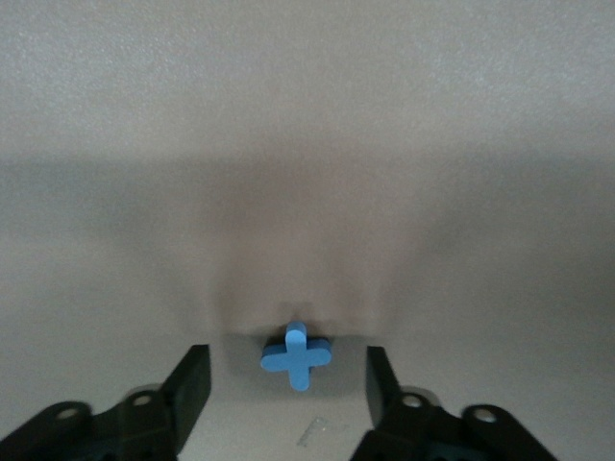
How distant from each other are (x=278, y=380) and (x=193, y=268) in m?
0.06

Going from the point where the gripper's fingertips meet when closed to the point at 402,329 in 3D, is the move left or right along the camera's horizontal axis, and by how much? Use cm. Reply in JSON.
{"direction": "right", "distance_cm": 5.0}

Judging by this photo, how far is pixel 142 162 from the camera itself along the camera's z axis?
0.14 meters

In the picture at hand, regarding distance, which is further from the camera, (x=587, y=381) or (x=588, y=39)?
(x=587, y=381)

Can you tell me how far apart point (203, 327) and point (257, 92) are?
0.325 feet

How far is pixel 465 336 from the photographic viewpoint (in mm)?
160

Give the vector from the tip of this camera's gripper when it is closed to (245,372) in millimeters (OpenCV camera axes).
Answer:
(-19, -1, 2)

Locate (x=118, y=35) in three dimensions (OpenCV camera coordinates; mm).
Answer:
(-67, -69, 128)

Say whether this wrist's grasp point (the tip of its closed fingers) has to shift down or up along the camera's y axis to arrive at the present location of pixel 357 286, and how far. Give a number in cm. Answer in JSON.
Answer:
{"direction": "up", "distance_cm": 4.1}

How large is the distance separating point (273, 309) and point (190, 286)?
36mm

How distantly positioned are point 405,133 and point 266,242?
0.07 meters

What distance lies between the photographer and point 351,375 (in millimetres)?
166

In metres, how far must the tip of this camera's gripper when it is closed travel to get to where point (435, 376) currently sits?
0.07

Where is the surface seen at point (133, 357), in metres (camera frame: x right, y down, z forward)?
(-0.079, 0.055, 0.165)

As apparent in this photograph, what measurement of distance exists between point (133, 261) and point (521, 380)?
17.7 cm

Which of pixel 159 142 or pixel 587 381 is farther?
pixel 587 381

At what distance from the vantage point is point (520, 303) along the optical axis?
0.509 feet

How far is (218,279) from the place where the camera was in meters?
0.15

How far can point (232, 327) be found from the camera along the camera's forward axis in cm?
16.0

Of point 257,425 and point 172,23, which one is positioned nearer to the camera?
point 172,23

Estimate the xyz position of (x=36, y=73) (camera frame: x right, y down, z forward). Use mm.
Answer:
(-98, -58, 132)

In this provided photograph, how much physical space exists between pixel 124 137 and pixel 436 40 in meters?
0.12

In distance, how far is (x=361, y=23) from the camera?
0.13m

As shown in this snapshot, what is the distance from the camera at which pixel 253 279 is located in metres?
0.15

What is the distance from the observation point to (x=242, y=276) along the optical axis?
0.15 metres
